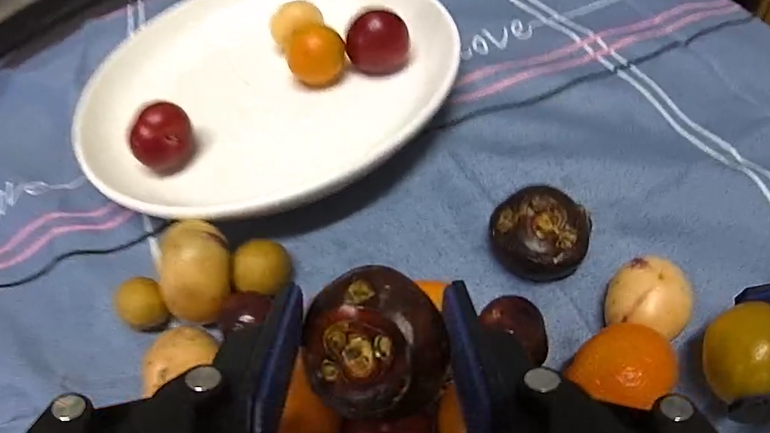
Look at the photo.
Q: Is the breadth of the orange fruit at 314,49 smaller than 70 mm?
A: yep
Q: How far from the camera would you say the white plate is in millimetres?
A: 260
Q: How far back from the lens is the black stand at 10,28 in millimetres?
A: 380
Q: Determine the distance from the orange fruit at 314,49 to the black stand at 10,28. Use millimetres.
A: 396
